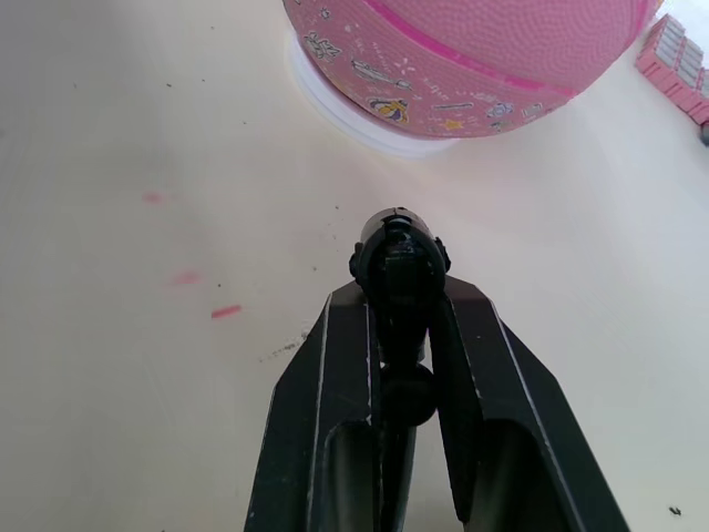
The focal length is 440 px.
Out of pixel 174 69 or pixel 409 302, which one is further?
pixel 174 69

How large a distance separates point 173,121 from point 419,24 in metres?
0.121

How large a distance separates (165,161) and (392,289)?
148 millimetres

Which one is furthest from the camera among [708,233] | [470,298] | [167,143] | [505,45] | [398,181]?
[708,233]

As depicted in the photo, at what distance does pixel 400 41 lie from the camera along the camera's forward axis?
160mm

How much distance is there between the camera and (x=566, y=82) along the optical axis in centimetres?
18.2

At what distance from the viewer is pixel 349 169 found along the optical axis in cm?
23.5

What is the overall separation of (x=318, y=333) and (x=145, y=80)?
7.46 inches

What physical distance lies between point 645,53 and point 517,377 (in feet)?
1.976

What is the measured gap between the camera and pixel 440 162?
0.884 feet

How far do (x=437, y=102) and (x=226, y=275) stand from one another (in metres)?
0.116

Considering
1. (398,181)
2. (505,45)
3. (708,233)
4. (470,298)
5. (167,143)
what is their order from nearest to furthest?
1. (470,298)
2. (505,45)
3. (167,143)
4. (398,181)
5. (708,233)

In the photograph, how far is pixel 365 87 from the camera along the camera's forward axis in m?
0.193

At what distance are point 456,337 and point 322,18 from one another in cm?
15.0

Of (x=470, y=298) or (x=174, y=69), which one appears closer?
(x=470, y=298)

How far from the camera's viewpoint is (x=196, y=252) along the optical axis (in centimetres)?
17.7

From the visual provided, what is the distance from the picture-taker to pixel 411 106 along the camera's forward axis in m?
0.195

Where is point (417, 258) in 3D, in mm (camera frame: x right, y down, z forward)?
(12, 0, 85)

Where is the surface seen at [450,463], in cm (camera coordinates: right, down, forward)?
(1.6, 3.5, 7.4)

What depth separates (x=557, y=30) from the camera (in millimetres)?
154

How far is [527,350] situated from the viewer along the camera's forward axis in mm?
70

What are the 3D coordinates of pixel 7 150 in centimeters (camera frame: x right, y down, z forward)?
(-13.6, -4.3, 16.4)
